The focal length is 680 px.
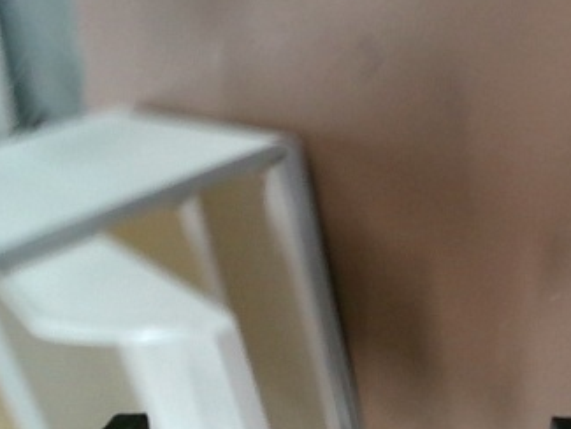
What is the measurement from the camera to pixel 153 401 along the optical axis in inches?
18.22

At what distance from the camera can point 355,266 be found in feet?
1.62

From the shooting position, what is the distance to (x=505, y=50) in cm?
31.2

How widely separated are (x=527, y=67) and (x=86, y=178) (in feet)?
1.05

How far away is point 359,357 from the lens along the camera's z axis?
1.765ft

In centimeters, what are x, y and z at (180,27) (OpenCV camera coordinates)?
(-8.9, -16.2, 60.4)

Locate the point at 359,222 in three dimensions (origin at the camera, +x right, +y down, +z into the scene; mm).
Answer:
(52, 5, 472)

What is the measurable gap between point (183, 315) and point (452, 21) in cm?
19.3

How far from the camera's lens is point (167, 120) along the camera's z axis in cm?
63.9

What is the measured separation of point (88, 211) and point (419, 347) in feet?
0.75

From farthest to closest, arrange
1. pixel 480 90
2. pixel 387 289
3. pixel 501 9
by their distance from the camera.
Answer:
pixel 387 289, pixel 480 90, pixel 501 9

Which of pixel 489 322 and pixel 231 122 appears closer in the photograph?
pixel 489 322

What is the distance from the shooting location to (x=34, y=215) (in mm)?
447

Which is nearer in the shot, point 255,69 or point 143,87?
point 255,69

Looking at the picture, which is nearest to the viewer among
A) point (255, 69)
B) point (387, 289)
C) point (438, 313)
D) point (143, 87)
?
point (438, 313)

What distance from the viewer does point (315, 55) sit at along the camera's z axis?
17.61 inches

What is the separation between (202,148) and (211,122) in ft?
0.38

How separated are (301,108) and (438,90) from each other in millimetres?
142

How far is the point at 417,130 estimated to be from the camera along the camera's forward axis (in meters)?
0.39

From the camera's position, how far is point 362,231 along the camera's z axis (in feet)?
1.54

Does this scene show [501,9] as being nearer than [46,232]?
Yes

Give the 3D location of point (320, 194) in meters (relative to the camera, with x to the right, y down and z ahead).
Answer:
(0.027, -0.015, 0.500)

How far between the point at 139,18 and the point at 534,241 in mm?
473
